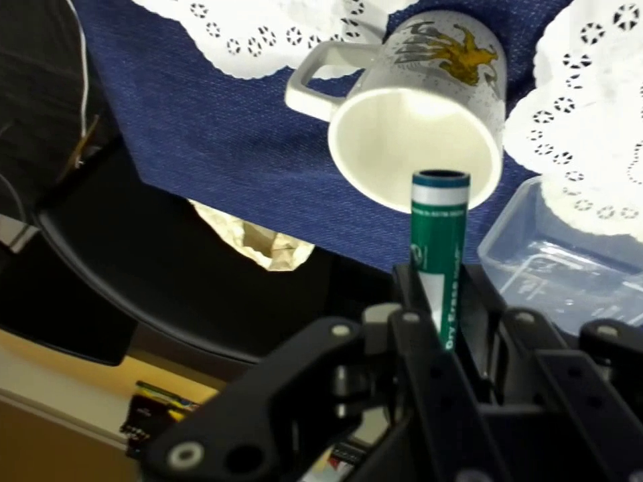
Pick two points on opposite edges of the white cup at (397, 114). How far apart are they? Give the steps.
Actual size: about 10.1 cm
Endpoints: (392, 34), (405, 212)
Size in pixels = sqrt((405 - 392)^2 + (212 - 34)^2) = 178 px
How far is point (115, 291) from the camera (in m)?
0.709
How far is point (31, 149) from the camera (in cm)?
204.3
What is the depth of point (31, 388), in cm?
223.6
